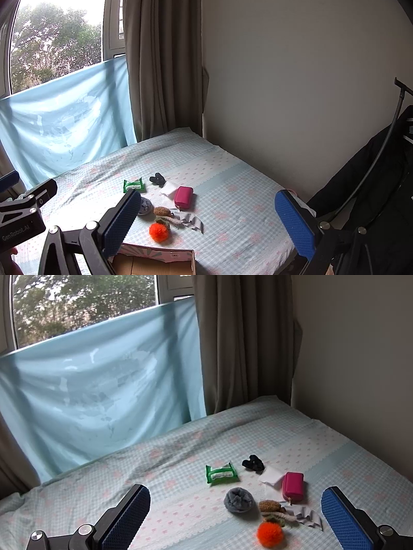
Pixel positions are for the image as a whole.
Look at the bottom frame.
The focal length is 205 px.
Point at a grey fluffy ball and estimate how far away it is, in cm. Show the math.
Pixel: (238, 499)
Edges: (225, 508), (251, 494)
Apparent size = sqrt((251 - 225)**2 + (508 - 494)**2) = 30 px
Physical size ~ 8.9 cm
Depth = focal length * physical size / apparent size = 205 * 8.9 / 30 = 60.8 cm
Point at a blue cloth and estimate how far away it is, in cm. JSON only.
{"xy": [97, 391], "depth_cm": 85.3}
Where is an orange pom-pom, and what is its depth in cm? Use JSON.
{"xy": [269, 533], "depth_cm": 49.1}
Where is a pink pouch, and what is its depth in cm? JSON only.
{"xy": [293, 486], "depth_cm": 62.6}
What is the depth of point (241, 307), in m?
0.91
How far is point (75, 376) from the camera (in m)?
0.75
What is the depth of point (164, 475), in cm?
74.3
